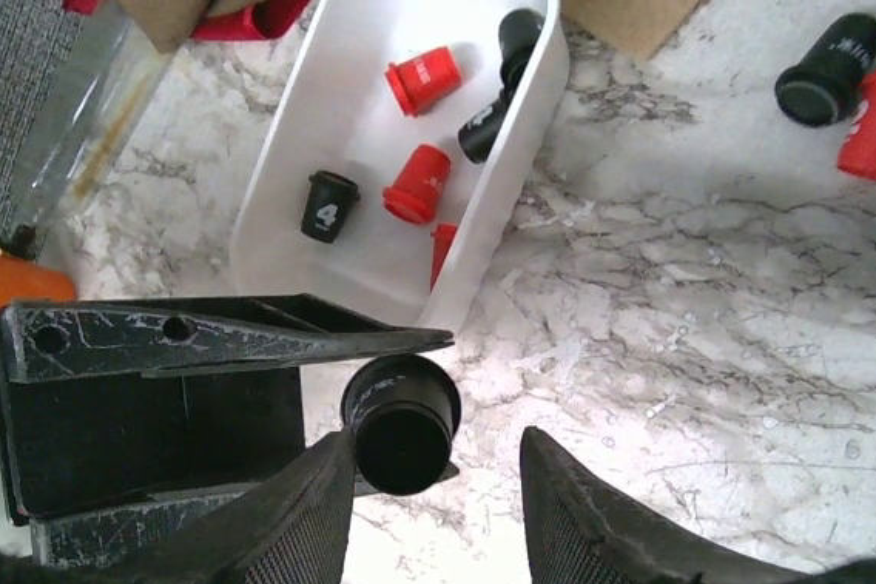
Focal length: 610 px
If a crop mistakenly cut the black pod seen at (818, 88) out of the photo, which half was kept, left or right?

left

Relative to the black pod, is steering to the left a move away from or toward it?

away from

